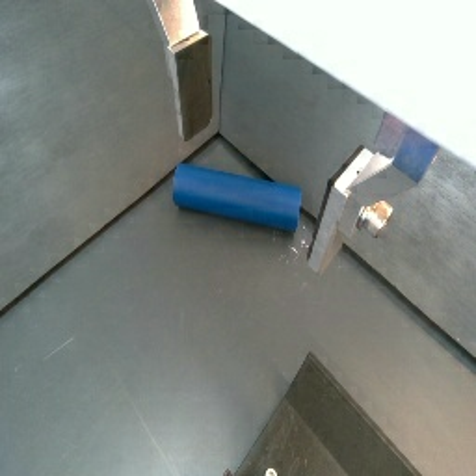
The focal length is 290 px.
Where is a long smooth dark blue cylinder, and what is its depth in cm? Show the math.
Location: (231, 196)
Endpoints: (174, 184), (298, 210)
Span in the image = sqrt((298 - 174)**2 + (210 - 184)**2) = 127 px
True span ~ 14.5 cm
Depth = focal length * true span / span in the image = 290 * 14.5 / 127 = 33.1 cm
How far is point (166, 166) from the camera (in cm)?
38.8
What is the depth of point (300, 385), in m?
0.253
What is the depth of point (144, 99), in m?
0.368
